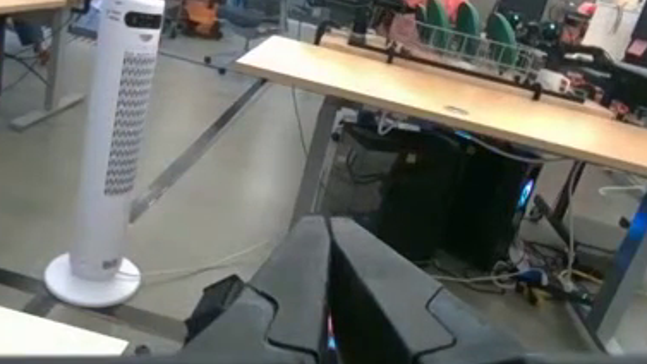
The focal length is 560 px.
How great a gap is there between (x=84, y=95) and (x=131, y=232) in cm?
155.7

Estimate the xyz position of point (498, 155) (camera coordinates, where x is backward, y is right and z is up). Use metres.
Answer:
(-2.382, 0.725, 0.115)

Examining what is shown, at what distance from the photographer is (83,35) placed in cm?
388.2

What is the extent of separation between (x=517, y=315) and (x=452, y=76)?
965 millimetres

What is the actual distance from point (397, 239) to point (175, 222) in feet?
2.92

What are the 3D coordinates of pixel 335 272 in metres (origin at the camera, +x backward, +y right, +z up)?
(-0.090, 0.002, -0.014)

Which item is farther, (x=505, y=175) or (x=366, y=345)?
(x=505, y=175)

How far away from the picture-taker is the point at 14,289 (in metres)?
1.60

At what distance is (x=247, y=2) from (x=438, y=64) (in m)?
2.69

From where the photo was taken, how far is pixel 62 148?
255.7 cm

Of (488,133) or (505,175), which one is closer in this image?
(488,133)

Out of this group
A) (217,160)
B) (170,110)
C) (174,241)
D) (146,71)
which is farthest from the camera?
(170,110)

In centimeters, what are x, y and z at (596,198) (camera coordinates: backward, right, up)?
(-306.8, 143.6, -8.0)

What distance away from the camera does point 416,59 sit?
90.12 inches

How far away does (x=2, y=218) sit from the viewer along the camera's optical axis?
189.9cm

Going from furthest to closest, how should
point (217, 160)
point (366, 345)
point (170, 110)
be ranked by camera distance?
point (170, 110) > point (217, 160) > point (366, 345)

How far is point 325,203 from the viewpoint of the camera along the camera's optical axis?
2317 millimetres

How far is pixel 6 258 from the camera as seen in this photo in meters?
1.71

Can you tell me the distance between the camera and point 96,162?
4.998 ft

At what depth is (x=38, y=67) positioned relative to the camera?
3.34 metres

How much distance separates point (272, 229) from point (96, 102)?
1049 mm

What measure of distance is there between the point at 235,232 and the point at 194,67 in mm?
2823

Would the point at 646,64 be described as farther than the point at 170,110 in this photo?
No
